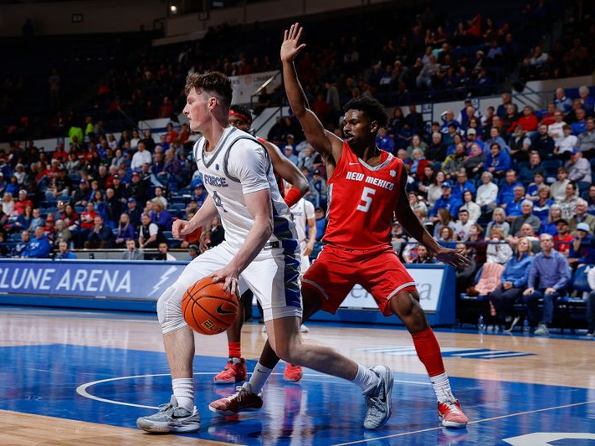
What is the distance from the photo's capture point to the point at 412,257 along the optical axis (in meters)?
15.6

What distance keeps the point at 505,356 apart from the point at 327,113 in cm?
1297

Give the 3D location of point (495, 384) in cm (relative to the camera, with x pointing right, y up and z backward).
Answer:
(175, -143, -774)

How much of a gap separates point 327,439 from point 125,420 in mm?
1367

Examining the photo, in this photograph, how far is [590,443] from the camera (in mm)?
5082

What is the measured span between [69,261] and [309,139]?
13927 mm

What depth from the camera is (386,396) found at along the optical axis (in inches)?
226

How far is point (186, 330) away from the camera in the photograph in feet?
17.6

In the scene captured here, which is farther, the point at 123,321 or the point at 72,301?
the point at 72,301

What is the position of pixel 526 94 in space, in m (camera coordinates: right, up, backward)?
(5.15, 2.89, -19.68)

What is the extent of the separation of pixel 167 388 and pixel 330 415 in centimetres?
167

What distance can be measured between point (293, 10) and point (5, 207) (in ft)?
40.6

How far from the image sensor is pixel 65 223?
21724 millimetres

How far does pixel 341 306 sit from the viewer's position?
51.3 feet

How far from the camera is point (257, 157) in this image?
208 inches

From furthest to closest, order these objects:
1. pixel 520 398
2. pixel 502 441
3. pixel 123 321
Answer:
pixel 123 321 → pixel 520 398 → pixel 502 441

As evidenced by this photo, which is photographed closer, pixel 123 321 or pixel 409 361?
pixel 409 361

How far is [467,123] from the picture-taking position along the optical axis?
19.7 metres

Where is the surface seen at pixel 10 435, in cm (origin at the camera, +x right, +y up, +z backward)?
(-167, -124, -506)

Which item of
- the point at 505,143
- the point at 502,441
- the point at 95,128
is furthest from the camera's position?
the point at 95,128

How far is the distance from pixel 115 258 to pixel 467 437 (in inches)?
570

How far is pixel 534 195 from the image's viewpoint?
650 inches

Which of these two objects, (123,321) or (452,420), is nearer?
(452,420)
